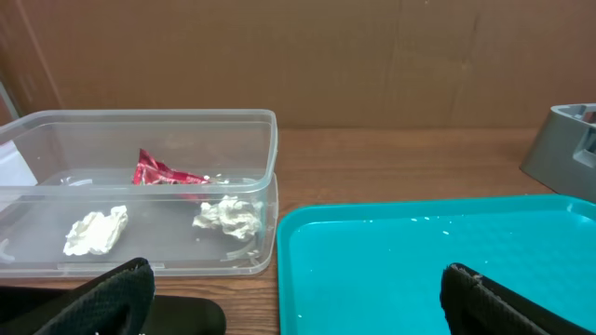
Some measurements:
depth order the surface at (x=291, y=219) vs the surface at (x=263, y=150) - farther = surface at (x=263, y=150)
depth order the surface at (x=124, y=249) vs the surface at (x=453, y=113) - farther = surface at (x=453, y=113)
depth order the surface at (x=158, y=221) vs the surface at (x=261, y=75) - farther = surface at (x=261, y=75)
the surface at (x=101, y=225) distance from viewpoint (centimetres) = 31.8
